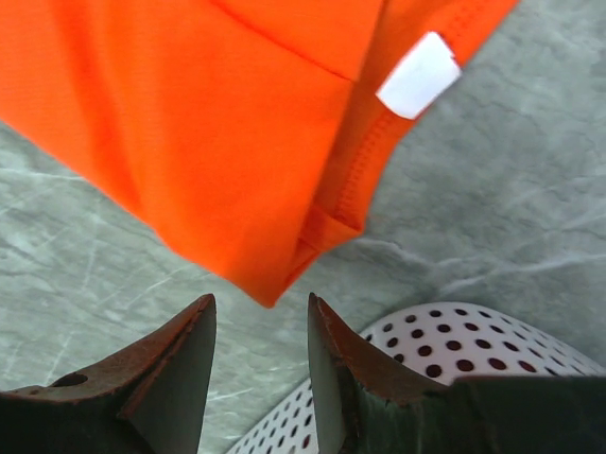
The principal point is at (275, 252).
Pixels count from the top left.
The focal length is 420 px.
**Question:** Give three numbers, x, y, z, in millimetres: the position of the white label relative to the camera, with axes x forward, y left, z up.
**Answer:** (141, -52, 62)

